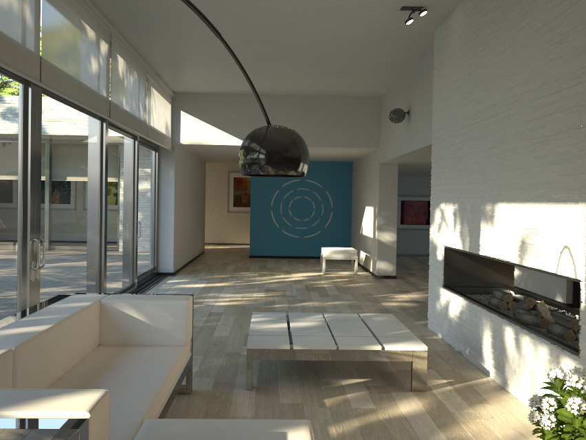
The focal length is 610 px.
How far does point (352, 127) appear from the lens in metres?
10.2

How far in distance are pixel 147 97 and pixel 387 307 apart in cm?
416

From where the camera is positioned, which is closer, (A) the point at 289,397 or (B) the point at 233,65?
(A) the point at 289,397

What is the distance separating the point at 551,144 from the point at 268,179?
1026 centimetres

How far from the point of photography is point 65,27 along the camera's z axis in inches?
193

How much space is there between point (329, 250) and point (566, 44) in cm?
758

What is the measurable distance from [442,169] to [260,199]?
8052mm

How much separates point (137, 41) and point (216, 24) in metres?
1.22

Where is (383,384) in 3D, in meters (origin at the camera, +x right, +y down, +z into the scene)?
(0.64, 1.15, 4.28)

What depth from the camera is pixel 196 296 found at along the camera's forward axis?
803 cm

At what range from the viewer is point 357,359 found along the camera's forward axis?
4.11 m

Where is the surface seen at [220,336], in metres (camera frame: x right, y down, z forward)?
(-0.67, 1.09, 5.70)

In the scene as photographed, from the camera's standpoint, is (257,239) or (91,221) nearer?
(91,221)

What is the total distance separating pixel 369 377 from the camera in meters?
4.46

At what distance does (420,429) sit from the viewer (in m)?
3.45

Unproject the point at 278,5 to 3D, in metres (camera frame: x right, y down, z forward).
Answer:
(-0.13, -1.95, 5.53)

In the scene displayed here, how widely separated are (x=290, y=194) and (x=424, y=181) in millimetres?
3508

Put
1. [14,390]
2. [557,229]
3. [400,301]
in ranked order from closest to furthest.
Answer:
[14,390]
[557,229]
[400,301]

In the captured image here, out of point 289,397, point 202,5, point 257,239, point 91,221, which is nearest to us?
point 289,397

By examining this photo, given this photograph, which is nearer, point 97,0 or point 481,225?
point 481,225

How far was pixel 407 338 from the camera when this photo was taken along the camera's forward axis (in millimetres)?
4371

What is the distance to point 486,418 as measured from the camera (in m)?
3.64

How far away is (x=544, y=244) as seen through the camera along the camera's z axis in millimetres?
3658
